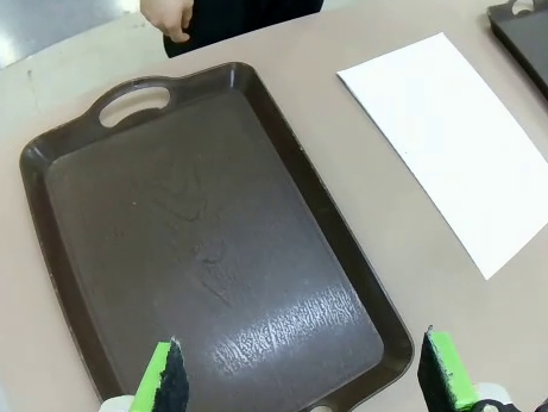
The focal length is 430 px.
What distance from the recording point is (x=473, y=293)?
17.54 inches

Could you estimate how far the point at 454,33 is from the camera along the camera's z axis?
597mm

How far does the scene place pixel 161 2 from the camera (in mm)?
589

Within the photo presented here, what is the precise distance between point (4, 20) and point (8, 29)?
0.264ft

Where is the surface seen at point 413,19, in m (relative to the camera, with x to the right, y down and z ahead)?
(0.212, -0.287, 0.593)

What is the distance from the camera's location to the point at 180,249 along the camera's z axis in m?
0.419

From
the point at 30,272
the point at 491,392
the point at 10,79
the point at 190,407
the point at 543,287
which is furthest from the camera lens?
the point at 10,79

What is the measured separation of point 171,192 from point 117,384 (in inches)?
7.92

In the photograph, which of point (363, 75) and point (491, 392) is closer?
point (491, 392)

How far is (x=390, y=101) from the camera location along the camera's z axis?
524 millimetres

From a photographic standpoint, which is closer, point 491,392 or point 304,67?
point 491,392

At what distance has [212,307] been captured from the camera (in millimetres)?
403

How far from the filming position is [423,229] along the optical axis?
46.6cm

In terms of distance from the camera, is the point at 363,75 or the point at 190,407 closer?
the point at 190,407

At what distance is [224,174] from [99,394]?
0.256 metres

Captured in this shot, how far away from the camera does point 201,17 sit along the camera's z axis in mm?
752

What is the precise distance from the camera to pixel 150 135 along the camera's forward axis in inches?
18.09

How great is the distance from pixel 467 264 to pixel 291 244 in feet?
0.684

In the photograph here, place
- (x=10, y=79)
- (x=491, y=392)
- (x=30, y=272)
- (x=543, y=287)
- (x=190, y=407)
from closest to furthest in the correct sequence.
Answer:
(x=491, y=392), (x=190, y=407), (x=30, y=272), (x=543, y=287), (x=10, y=79)

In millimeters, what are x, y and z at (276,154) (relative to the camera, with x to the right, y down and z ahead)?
(2, -57, 470)

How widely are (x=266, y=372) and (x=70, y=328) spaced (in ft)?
0.622

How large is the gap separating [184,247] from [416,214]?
259mm

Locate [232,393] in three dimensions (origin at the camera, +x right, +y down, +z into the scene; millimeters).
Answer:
(-40, 175, 375)
